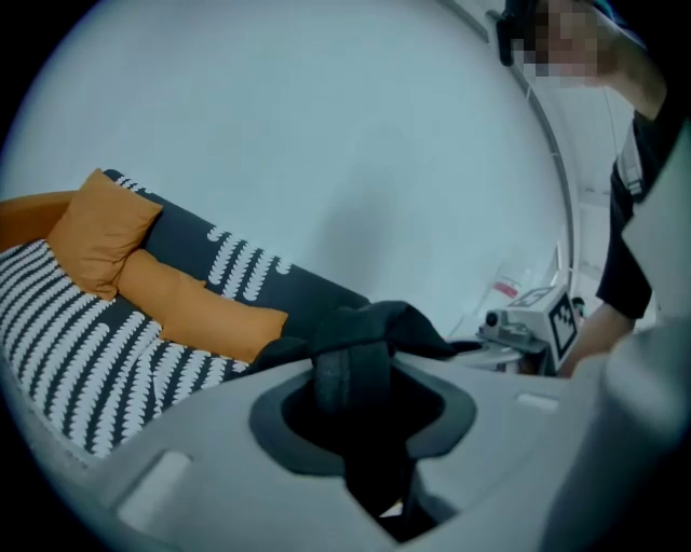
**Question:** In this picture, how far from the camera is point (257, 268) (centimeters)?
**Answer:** 50.9cm.

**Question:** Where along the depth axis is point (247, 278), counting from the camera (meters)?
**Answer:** 0.492m.

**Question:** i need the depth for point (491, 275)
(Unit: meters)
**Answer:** 0.965m.

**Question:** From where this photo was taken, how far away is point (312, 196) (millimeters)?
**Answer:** 545mm.

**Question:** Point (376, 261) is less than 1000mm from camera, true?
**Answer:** Yes.

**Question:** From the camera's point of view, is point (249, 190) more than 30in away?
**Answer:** No.

